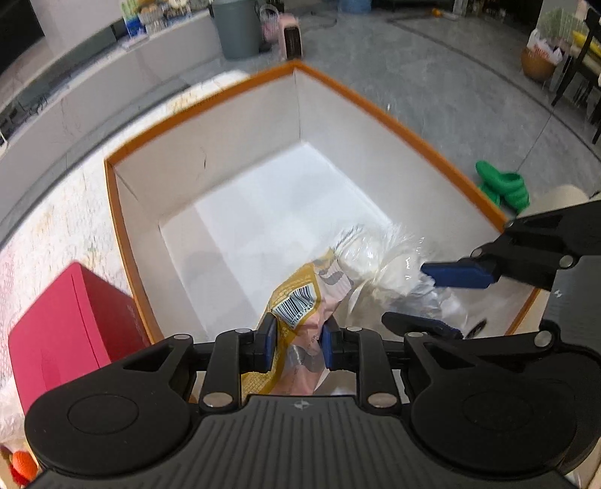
Prompt: Measure how far point [477, 56] and the yellow snack packet seen at [297, 305] are from each other.
Response: roughly 2125mm

Prompt: Check which of point [282, 330] and point [477, 56] is farther from the camera.
Response: point [477, 56]

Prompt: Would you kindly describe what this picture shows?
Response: A black gripper holds a crinkled yellow and clear packet with a barcode over an open white box with orange-brown edges, while a second gripper reaches in from the right near some clear plastic.

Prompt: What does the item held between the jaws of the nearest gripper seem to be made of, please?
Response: It seems to be made of thin, crinkly plastic.

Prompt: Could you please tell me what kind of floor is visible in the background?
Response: A grey, smooth-looking floor

